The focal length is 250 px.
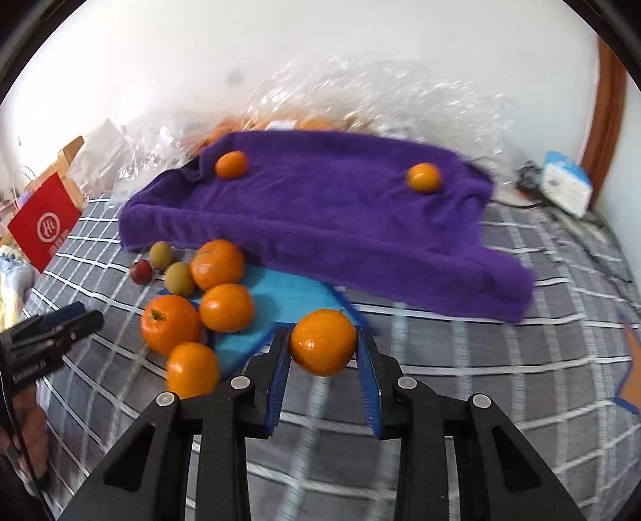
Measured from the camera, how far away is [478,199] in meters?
0.184

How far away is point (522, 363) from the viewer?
116 mm

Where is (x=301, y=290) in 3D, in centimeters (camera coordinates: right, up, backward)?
(-1.3, -2.1, -17.4)

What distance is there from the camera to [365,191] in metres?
0.248

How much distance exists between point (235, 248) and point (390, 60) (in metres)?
0.403

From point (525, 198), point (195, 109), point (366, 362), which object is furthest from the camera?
point (195, 109)

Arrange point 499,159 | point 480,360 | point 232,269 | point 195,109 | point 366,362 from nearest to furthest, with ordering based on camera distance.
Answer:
point 366,362
point 480,360
point 232,269
point 499,159
point 195,109

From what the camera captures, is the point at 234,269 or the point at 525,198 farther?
the point at 525,198

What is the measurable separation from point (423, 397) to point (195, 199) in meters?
0.291

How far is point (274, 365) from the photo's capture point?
0.085 m

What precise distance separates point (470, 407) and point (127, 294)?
255 millimetres

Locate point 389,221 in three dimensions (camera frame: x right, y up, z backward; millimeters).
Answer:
(59, 34, -209)

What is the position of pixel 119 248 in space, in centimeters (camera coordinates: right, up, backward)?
(-23.5, 1.7, -22.3)

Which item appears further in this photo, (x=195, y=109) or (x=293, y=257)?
(x=195, y=109)

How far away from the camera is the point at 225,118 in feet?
1.227

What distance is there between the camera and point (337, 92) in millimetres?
347

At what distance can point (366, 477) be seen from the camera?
8.8 cm

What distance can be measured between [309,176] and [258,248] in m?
0.135

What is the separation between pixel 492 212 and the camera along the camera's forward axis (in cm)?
22.5

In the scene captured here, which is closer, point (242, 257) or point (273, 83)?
point (242, 257)

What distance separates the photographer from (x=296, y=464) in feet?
0.313

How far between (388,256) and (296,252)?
6.2cm

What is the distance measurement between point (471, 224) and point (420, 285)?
2.80 inches
